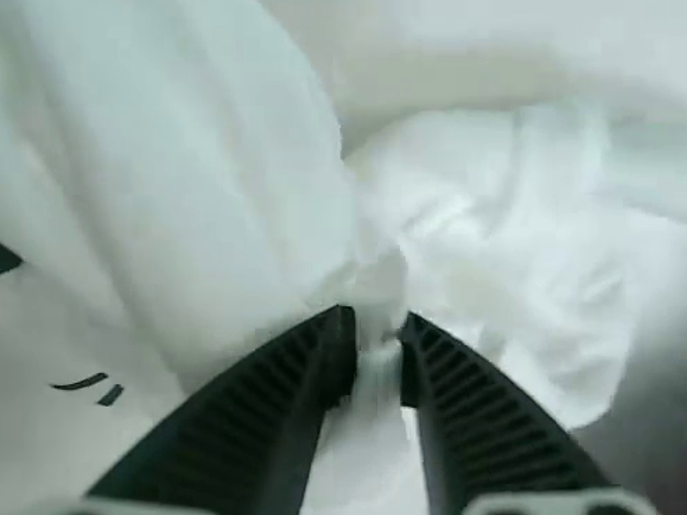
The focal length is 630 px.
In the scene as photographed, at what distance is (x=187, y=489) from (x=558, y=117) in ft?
0.369

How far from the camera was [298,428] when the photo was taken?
106 mm

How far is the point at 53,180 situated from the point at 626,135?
133mm

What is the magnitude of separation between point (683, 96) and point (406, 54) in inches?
2.82

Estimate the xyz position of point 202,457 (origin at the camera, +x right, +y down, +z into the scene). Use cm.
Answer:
(-2.0, 2.8, 9.2)

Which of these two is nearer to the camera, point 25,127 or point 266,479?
point 266,479

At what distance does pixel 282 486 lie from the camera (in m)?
0.096

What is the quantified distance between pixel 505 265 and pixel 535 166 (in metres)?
0.026

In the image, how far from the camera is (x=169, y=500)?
0.083 m

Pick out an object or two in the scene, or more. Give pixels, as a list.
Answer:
- white shirt [211, 212]

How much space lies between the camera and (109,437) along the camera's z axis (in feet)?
0.584

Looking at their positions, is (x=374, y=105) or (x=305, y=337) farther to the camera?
(x=374, y=105)

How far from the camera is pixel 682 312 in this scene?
0.550 feet

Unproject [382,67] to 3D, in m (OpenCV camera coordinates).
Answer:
(0.010, -0.047, 0.152)

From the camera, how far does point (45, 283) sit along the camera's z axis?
15.1cm

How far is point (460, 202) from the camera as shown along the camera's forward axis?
0.479ft

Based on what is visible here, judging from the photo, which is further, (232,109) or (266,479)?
(232,109)

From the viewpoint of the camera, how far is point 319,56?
0.497 feet
